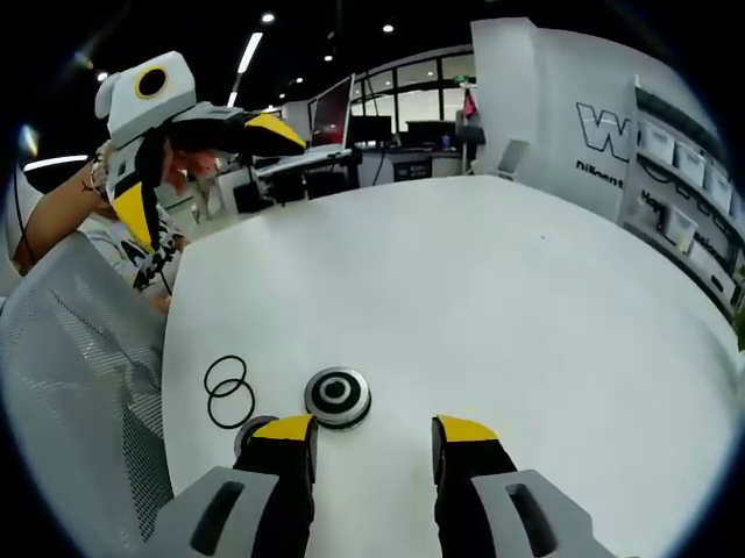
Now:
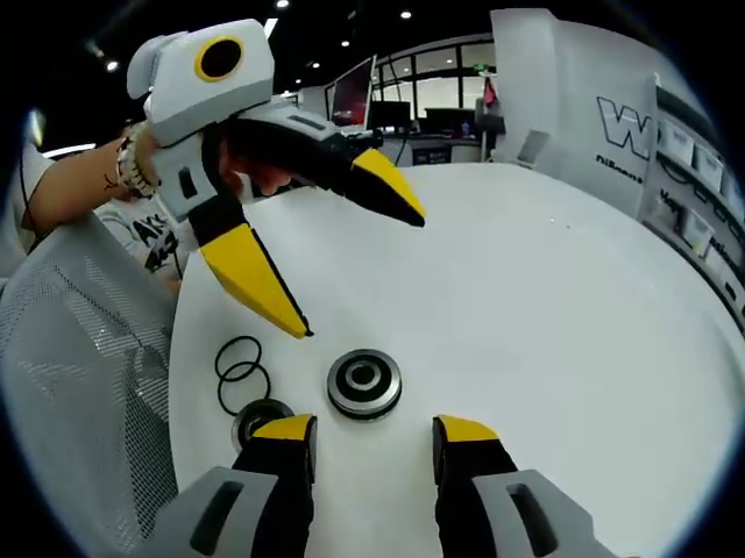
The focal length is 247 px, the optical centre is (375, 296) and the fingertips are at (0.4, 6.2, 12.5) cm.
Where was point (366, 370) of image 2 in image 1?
[337, 385]
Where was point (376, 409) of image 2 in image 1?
[348, 420]
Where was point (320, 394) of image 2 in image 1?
[300, 407]
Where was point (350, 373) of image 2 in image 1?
[324, 388]
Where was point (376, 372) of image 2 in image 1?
[346, 387]
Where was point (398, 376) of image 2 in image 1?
[367, 390]
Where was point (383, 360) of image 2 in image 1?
[353, 377]
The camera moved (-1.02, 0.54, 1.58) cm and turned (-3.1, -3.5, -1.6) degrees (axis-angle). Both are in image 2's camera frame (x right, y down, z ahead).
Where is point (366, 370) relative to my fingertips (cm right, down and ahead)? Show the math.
Match in image 1: (337, 385)
Lens distortion: too large to triangulate
Depth: about 13.5 cm
Right of the camera: about -0.5 cm
Down from the camera: about 4.2 cm
Offset = (right, down, depth) - fingertips = (-0.5, 4.2, 13.5) - (0.4, 6.2, 12.5) = (-0.9, -2.0, 1.0) cm
Between the fingers? no
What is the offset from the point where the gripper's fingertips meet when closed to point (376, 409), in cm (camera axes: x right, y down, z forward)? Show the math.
Match in image 1: (348, 420)
Lens distortion: too large to triangulate
Depth: about 11.9 cm
Right of the camera: about 0.0 cm
Down from the camera: about 5.9 cm
Offset = (right, down, depth) - fingertips = (0.0, 5.9, 11.9) - (0.4, 6.2, 12.5) = (-0.4, -0.3, -0.6) cm
Between the fingers? yes
